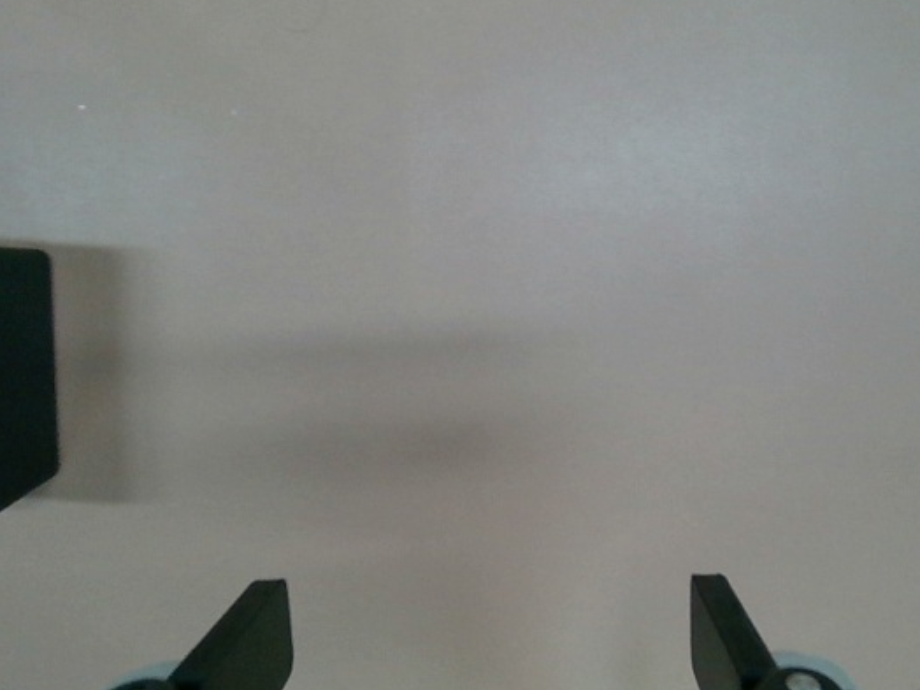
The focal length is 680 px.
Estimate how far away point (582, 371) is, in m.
0.645
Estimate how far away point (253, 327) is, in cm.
64.3
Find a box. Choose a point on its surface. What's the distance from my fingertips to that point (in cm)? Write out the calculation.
Where the fingertips would meet: at (491, 588), depth ~ 16.4 cm
Box: at (7, 376), depth ~ 57.1 cm
Ahead = object depth - fingertip depth = 57.1 - 16.4 = 40.7 cm
Right of the fingertips ~ -43.8 cm
Down from the fingertips ~ -3.0 cm
Distance = sqrt(ahead**2 + right**2 + down**2) = sqrt(40.7**2 + (-43.8)**2 + (-3.0)**2) = 59.9 cm
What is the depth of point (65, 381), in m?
0.652
